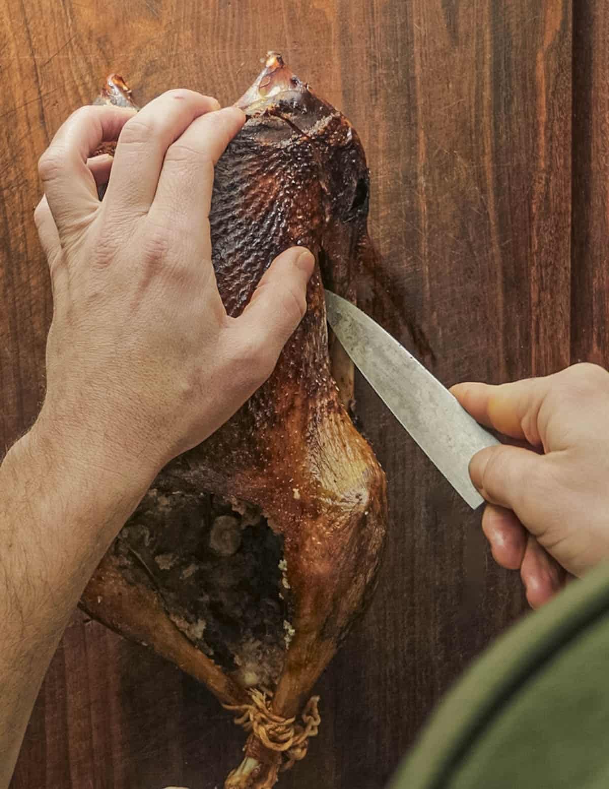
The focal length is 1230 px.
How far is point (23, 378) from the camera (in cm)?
80.2
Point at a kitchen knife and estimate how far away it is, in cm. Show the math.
Location: (412, 396)
Edge pixels: (325, 292), (483, 500)
Size in the image = sqrt((483 - 325)^2 + (500 - 292)^2) = 261 px
Physical size ≈ 14.7 cm
Distance = focal length * physical size / size in the image = 1230 * 14.7 / 261 = 69.3 cm
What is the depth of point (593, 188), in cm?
83.9
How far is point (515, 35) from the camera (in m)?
0.82
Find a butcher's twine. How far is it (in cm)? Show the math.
Location: (278, 726)
Edge pixels: (223, 704), (308, 739)
Size in the image = sqrt((308 - 223)^2 + (739 - 704)^2) = 92 px
Physical size ≈ 5.4 cm
Distance = focal length * physical size / size in the image = 1230 * 5.4 / 92 = 72.2 cm
